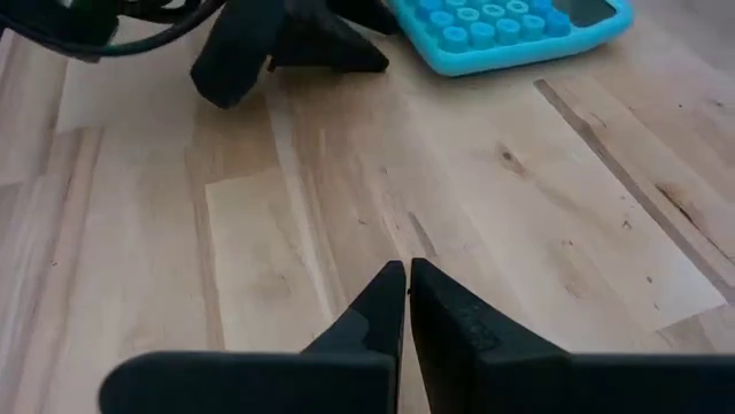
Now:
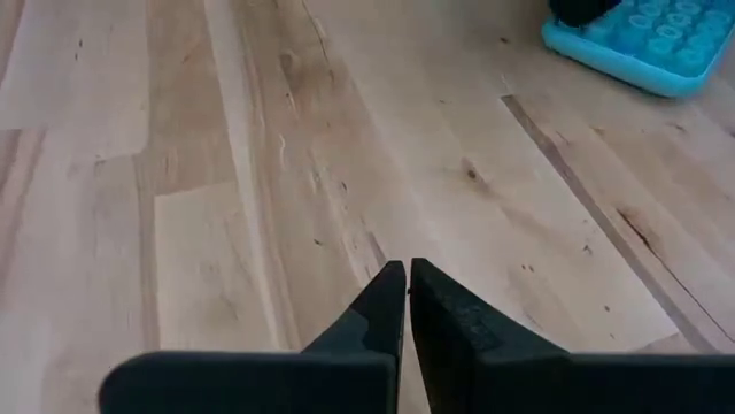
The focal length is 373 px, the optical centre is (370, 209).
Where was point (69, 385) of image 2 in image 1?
[142, 352]
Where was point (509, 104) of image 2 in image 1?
[541, 88]
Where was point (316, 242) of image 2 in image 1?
[360, 221]
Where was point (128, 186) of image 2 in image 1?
[181, 175]
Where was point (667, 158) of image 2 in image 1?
[707, 134]
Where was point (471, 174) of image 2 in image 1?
[506, 156]
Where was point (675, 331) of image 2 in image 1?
[722, 302]
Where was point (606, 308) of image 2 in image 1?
[649, 280]
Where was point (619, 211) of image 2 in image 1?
[658, 187]
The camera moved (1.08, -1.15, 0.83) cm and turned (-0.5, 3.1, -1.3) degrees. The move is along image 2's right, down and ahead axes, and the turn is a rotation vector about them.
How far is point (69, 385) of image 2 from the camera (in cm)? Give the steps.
In image 1: (142, 352)
Lens distortion: small
With the camera's turn undone = (142, 352) rotated by (0.5, -3.1, 1.3) degrees = (111, 348)
Disparity in x = 111 - 69 = 42 px
Pixels from centre = 111 - 370 = -259 px
Depth = (focal length × move right - pixels from centre × move ahead) / disparity = (373 × 1.08 - (-259) × 0.83) / 42 = (402.84 - (-214.97)) / 42 = 617.81 / 42 = 14.7 cm
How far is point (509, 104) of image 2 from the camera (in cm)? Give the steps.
In image 1: (541, 88)
Lens distortion: small
With the camera's turn undone = (541, 88) rotated by (0.5, -3.1, 1.3) degrees = (520, 91)
Disparity in y = 91 - 104 = -13 px
Pixels from centre = 91 - 209 = -118 px
Depth = (focal length × move down - pixels from centre × move ahead) / disparity = (373 × (-1.15) - (-118) × 0.83) / (-13) = (-428.95 - (-97.94)) / (-13) = -331.01 / (-13) = 25.5 cm
